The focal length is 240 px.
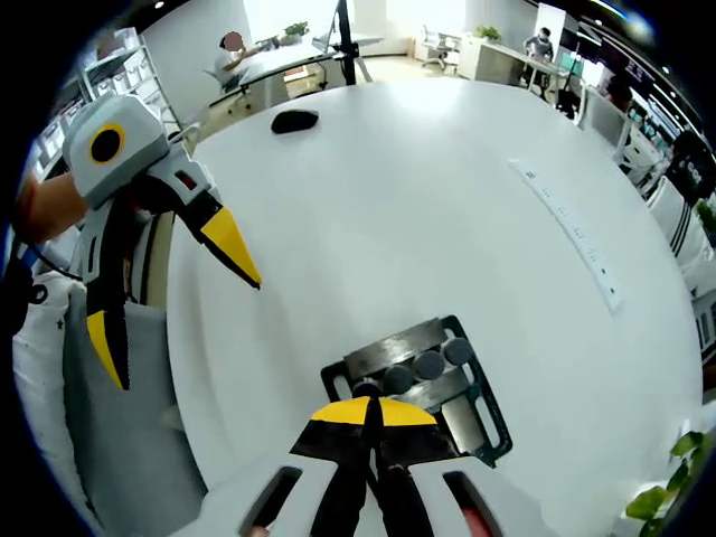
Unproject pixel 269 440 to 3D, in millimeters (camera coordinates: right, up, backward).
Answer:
(-96, -148, -179)

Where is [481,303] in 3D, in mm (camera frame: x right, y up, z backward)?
(115, -18, -225)

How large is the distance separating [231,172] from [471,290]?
0.421 metres

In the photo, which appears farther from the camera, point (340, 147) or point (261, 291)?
point (340, 147)

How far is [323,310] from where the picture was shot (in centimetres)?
23.0

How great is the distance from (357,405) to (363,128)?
428 mm

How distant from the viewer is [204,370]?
0.206 metres

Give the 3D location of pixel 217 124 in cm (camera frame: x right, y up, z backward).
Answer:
(-182.6, 195.1, -191.8)

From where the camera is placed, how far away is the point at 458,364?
14.1 cm

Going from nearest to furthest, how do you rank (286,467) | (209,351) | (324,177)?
(286,467) < (209,351) < (324,177)

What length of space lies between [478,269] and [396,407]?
19.5cm

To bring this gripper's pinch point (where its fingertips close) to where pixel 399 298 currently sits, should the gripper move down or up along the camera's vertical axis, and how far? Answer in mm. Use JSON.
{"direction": "up", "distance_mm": 50}

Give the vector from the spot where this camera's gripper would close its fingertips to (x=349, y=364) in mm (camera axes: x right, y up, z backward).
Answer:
(-18, 5, -41)

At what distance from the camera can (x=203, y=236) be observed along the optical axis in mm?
110

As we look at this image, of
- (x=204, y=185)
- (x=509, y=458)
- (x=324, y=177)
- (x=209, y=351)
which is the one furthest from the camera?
(x=324, y=177)

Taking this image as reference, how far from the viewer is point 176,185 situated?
0.332 feet

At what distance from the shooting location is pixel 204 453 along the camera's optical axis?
16.6 cm

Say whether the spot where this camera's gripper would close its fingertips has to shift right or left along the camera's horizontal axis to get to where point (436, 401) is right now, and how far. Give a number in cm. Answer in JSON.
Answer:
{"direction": "right", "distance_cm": 4.5}

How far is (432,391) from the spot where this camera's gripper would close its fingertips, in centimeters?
5.2

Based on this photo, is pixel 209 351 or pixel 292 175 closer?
pixel 209 351

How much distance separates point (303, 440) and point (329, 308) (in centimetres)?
16.9

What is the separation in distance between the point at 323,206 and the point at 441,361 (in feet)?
0.752

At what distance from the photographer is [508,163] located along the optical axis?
1.036 feet

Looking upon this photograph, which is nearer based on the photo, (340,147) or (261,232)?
(261,232)

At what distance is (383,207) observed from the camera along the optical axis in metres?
0.278

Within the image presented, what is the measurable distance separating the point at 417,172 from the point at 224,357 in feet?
1.106

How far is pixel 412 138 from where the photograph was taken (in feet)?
1.118
